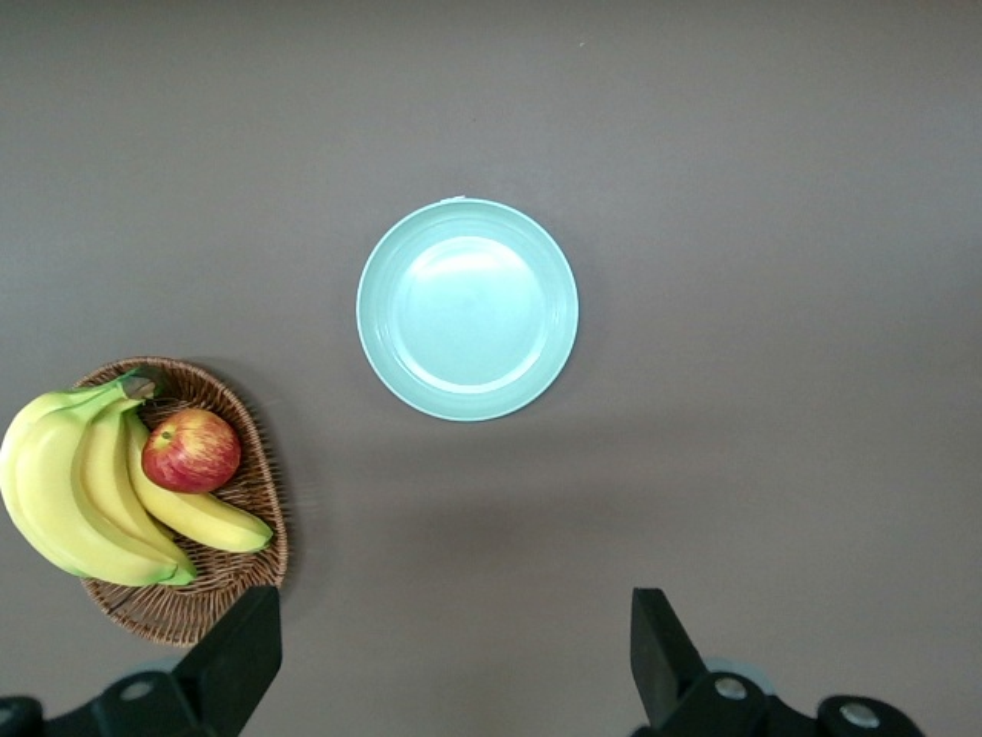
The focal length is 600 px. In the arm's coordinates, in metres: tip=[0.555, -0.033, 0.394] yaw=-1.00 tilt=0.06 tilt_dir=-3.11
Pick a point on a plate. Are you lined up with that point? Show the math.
Plate: pixel (468, 307)
Going straight down, the gripper lands at: (497, 384)
Gap right in the picture ≈ -0.025 m
Gap up in the picture ≈ 0.071 m
Picture right, in the arm's axes = (cos(yaw), sin(yaw)) = (cos(-1.00), sin(-1.00)) = (0.540, -0.841)
Picture up, in the arm's axes = (-sin(yaw), cos(yaw)) = (0.841, 0.540)
Move = gap right · picture right + gap up · picture up = -0.025 · (0.540, -0.841) + 0.071 · (0.841, 0.540) = (0.046, 0.059) m
Goal = tip + move = (0.555, -0.033) + (0.046, 0.059) = (0.601, 0.026) m
Distance to move = √(0.046² + 0.059²) = 0.075 m
Lined up (within 0.02 m)? 0.075 ≥ 0.02, so no
